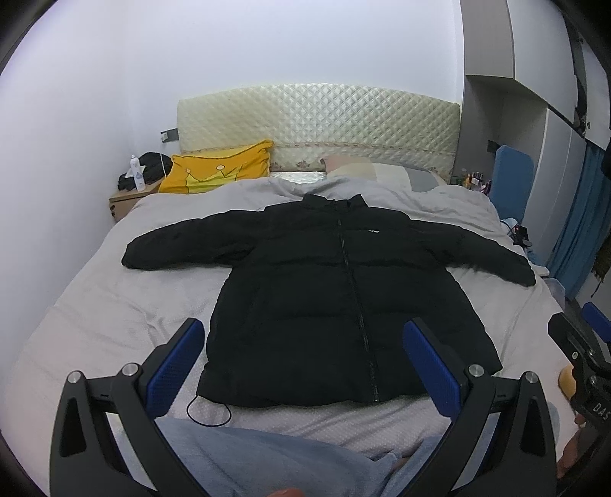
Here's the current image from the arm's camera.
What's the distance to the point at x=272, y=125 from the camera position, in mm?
I'd estimate 1152 millimetres.
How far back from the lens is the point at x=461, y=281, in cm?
Maybe 54.1 centimetres.
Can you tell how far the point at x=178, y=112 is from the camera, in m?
Depth: 1.083 metres.
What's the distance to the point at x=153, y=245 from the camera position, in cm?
The depth is 59.7 centimetres.
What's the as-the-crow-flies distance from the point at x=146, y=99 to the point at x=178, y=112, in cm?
I get 36.7 centimetres.
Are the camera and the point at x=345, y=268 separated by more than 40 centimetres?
Yes
